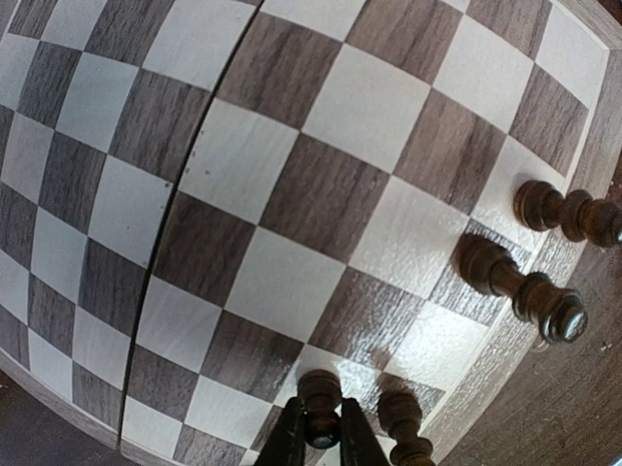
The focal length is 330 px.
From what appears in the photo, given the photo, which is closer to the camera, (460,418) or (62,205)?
(62,205)

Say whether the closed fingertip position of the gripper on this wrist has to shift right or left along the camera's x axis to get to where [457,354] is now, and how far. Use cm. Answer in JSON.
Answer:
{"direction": "right", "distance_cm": 5.0}

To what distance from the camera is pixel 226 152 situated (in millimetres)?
92

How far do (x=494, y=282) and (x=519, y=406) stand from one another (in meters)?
0.118

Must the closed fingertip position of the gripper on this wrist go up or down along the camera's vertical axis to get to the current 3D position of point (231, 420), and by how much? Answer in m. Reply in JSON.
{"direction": "down", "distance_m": 0.019}

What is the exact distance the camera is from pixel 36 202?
3.74 inches

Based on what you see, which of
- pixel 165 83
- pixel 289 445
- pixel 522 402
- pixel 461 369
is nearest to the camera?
pixel 289 445

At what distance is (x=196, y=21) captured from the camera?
0.082 m

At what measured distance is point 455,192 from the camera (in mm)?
95

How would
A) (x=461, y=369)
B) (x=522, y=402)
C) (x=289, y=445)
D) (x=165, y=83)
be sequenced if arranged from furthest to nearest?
(x=522, y=402)
(x=461, y=369)
(x=165, y=83)
(x=289, y=445)

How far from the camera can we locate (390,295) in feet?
0.337

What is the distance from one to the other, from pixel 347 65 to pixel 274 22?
1.03 inches

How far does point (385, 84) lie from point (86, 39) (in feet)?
0.353

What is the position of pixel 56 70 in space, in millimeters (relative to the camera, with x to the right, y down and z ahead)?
(-99, -65, 84)

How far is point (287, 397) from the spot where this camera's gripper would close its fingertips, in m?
0.023

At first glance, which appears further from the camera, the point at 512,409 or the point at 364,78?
the point at 512,409

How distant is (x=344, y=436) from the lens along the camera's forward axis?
7.7 centimetres

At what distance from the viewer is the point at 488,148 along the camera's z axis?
0.301 ft

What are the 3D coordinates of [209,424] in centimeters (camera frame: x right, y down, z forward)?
(-4.5, 7.5, 11.5)

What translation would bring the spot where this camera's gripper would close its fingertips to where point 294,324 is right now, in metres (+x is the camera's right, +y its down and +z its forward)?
(-0.009, -0.026, 0.012)

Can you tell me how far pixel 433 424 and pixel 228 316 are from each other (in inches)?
3.73

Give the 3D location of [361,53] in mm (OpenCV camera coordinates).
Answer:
(12, -56, 85)

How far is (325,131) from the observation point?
9.1cm

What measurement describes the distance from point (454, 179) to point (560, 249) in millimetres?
54

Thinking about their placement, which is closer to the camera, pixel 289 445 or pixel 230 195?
pixel 289 445

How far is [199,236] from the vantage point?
0.321ft

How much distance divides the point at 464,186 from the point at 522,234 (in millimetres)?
29
